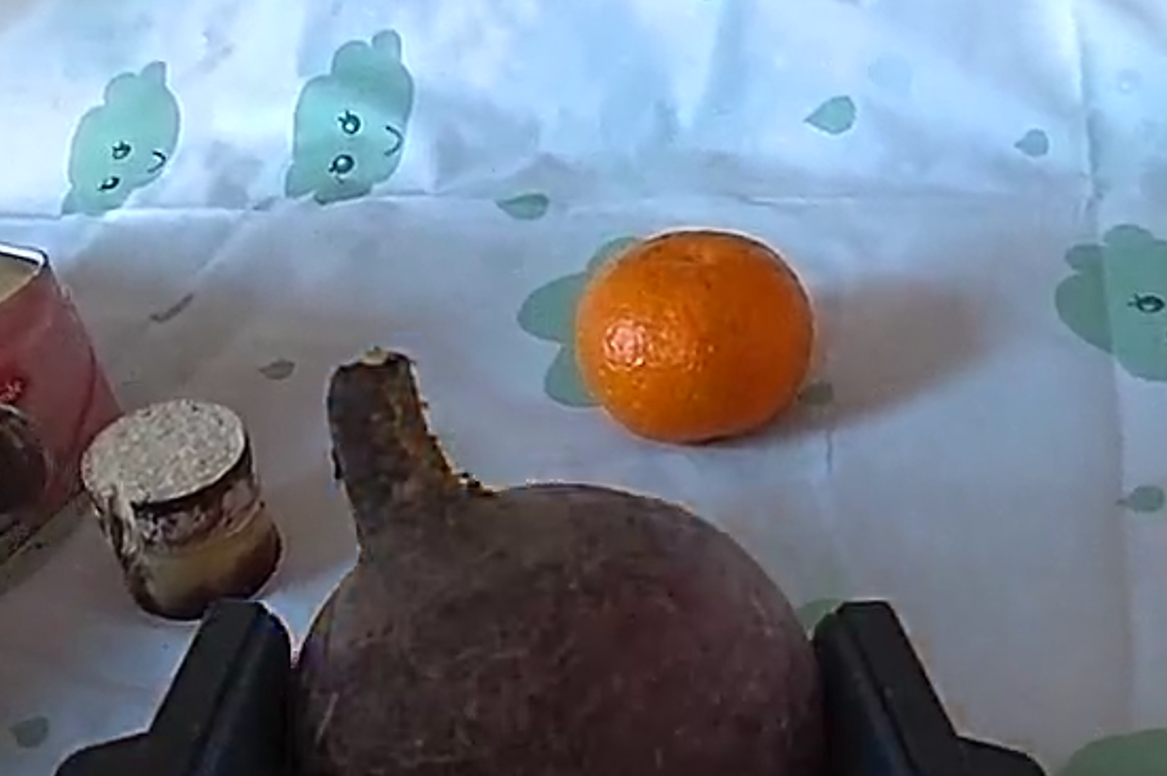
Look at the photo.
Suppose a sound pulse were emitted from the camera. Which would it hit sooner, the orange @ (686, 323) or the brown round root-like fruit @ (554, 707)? the brown round root-like fruit
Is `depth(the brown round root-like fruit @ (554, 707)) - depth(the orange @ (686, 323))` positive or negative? negative
